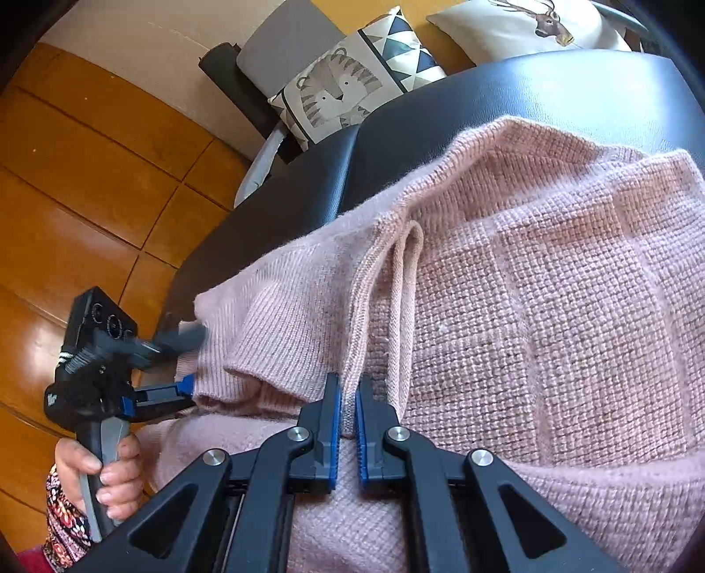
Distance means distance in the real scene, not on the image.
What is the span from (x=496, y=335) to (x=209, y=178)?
54.14 inches

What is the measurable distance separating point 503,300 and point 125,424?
0.273 metres

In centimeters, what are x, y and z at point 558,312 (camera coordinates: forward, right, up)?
(9.2, 9.2, -0.1)

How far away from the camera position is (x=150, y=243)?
2.819 feet

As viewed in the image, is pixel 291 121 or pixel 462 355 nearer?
pixel 462 355

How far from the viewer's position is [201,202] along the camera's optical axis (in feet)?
3.421

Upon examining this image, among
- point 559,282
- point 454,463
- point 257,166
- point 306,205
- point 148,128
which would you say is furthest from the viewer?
point 148,128

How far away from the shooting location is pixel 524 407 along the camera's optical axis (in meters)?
0.089

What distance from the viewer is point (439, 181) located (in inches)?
4.45

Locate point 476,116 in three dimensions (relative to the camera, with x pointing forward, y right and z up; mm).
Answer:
(180, 119, 177)

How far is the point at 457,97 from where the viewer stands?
0.678 ft

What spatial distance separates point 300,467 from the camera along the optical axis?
0.067 meters

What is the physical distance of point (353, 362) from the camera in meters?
0.113

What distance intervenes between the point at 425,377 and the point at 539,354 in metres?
0.054

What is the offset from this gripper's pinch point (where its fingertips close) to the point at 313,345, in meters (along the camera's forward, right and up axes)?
(0.004, -0.017, 0.019)

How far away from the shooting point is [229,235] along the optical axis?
0.489 meters

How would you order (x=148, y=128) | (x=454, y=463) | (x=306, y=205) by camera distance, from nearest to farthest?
(x=454, y=463), (x=306, y=205), (x=148, y=128)

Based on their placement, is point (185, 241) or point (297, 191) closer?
point (297, 191)

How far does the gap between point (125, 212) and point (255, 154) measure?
0.765 m

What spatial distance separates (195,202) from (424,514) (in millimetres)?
1312

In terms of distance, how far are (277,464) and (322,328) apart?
0.077 m

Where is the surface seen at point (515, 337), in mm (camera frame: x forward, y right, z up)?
(102, 74, -12)

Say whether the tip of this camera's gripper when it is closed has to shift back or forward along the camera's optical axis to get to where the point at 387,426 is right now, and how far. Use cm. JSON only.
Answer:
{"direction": "back", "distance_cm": 4.5}

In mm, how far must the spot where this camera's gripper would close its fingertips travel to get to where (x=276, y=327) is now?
48

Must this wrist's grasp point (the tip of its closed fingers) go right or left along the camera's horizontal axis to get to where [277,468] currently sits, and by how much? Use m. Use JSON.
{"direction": "left", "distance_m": 0.020}

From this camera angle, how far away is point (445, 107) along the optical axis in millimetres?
213
